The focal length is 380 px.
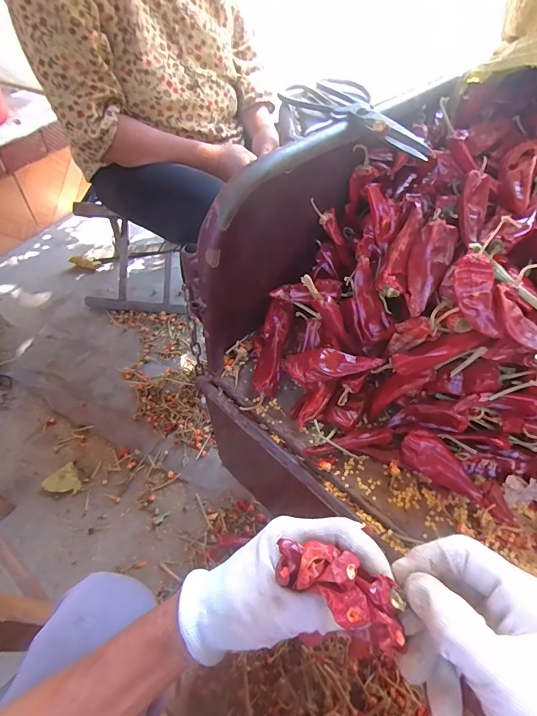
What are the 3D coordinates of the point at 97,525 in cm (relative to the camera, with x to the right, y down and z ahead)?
(-34.2, 33.5, 75.4)

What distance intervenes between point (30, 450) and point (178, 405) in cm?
33.5

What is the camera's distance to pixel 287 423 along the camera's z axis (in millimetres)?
407

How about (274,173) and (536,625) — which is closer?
(536,625)

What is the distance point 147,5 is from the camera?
0.60 m

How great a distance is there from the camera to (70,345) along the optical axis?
935 mm

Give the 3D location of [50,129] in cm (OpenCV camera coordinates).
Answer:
(-59.9, -62.7, 103.5)

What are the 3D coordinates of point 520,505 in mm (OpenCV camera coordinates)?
(241, 141, 361)

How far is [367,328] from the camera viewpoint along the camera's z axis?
1.319 feet

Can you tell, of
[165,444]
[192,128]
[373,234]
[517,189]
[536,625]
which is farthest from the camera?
[165,444]

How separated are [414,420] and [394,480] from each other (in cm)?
6.7

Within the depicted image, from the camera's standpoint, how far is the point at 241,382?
0.44 metres

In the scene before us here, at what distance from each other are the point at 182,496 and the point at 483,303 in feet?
2.20

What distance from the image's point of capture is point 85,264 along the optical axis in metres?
1.08

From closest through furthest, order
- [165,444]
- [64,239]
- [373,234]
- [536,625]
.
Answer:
[536,625] → [373,234] → [165,444] → [64,239]

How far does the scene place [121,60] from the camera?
60.7 cm

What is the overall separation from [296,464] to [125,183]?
2.197ft

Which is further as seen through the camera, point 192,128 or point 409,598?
point 192,128

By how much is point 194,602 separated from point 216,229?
26.8 cm

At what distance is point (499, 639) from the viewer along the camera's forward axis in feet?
0.60

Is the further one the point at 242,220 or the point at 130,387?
the point at 130,387

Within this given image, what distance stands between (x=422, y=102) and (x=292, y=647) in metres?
0.81

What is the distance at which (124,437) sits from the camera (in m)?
0.83
